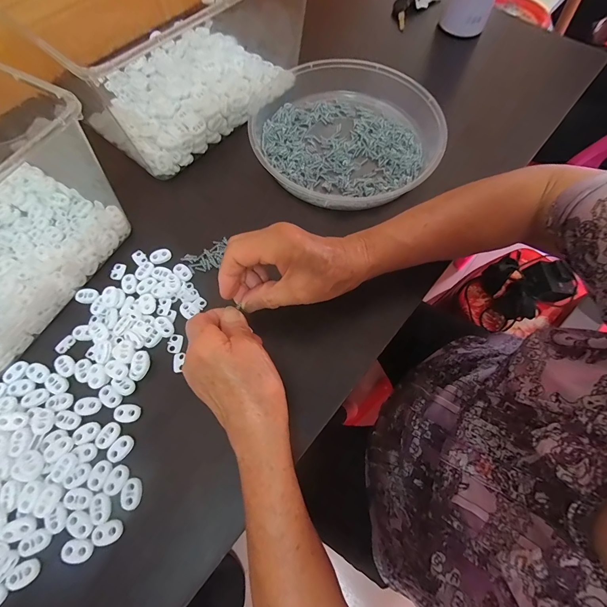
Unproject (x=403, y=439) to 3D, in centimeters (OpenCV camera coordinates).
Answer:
(10.7, 14.5, 34.0)

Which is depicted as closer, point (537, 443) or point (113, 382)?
point (537, 443)

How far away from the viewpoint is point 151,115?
0.389 meters

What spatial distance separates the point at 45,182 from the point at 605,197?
21.10 inches

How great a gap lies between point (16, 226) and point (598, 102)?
1254 mm

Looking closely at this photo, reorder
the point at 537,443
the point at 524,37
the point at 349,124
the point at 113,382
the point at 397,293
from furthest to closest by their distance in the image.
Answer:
the point at 524,37, the point at 349,124, the point at 397,293, the point at 113,382, the point at 537,443

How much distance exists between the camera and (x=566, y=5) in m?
1.013

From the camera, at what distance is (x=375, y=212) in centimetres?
38.7

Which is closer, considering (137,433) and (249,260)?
(249,260)

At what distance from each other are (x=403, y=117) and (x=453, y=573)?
505 millimetres

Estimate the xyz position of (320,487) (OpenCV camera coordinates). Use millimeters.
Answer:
(26, 289, 498)

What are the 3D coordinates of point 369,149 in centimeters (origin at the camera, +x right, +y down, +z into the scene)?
(8.6, -20.0, 41.2)

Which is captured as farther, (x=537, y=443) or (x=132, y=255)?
(x=132, y=255)

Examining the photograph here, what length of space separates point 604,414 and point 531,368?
0.220ft

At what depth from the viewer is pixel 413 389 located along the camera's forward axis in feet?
1.265

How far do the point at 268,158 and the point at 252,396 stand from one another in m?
0.312

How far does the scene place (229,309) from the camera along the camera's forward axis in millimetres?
275

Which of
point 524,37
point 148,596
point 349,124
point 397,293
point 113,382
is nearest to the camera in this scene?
point 148,596

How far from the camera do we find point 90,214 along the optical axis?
35.9 cm

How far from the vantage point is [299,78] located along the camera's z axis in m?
0.452

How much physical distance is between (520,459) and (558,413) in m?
0.047

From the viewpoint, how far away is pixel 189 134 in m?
0.375

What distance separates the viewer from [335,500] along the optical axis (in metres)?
0.493
